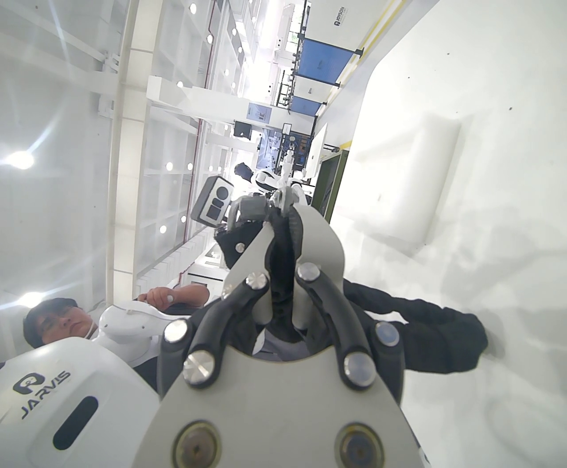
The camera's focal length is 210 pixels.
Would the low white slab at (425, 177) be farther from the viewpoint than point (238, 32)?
no
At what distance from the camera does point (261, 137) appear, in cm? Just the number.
505.6
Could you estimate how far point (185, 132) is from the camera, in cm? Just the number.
482.9
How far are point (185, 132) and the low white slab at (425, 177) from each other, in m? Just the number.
5.592
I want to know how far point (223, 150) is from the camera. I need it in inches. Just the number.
216.5
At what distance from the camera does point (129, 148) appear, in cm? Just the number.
344.4
